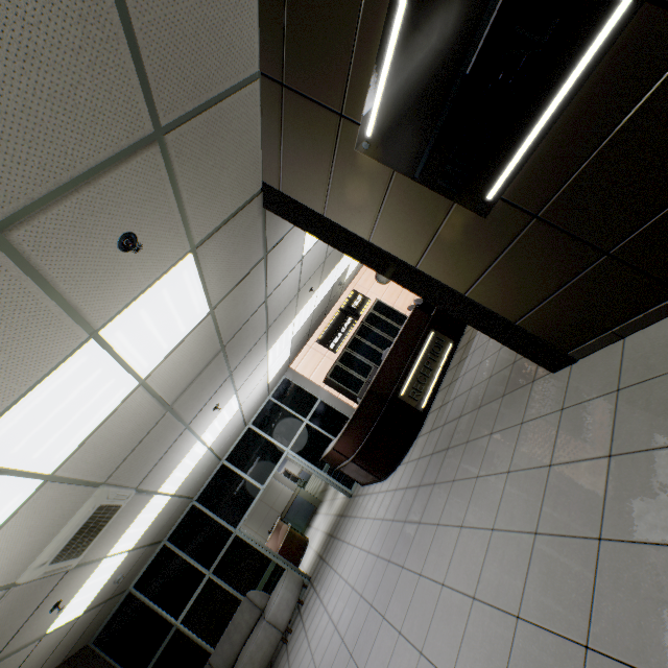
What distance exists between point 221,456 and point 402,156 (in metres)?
7.98

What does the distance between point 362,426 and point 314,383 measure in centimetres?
380

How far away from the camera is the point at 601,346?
2662 millimetres

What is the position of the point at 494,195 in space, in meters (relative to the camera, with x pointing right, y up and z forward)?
(1.05, 0.91, 2.19)

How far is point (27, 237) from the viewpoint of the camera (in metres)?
1.63

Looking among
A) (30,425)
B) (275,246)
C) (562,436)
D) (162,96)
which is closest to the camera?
(162,96)

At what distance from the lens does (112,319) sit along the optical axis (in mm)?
2455

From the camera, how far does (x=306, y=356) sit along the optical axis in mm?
10180

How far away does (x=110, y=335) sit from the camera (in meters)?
2.50

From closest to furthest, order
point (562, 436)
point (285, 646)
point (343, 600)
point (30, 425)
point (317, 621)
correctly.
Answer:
point (30, 425) < point (562, 436) < point (343, 600) < point (317, 621) < point (285, 646)

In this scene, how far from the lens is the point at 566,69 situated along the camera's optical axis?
1.59 meters

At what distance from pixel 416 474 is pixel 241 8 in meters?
5.36

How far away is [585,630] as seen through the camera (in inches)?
63.7

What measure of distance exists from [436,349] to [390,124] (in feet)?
17.6

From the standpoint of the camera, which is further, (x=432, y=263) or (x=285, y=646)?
(x=285, y=646)

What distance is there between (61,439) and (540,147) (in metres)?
3.92

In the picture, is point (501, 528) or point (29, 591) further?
point (29, 591)

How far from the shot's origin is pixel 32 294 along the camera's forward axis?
1.81 m

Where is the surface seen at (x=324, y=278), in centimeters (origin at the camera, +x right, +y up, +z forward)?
(-23, 128, 768)

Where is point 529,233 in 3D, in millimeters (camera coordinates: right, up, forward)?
(1352, 696, 2307)

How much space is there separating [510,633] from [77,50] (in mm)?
3715

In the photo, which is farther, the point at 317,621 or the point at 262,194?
the point at 317,621

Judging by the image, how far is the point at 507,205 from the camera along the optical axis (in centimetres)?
224
